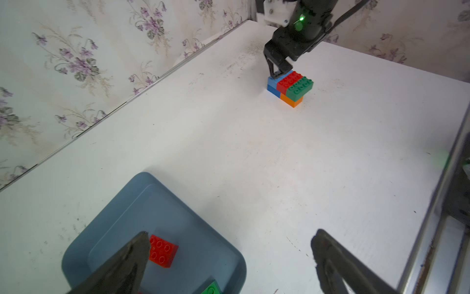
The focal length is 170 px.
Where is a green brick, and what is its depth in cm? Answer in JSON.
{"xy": [299, 89], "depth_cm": 39.9}
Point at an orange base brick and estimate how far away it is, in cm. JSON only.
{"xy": [284, 98], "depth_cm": 43.1}
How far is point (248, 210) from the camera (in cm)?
31.1
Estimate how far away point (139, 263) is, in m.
0.085
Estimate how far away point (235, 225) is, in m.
0.301
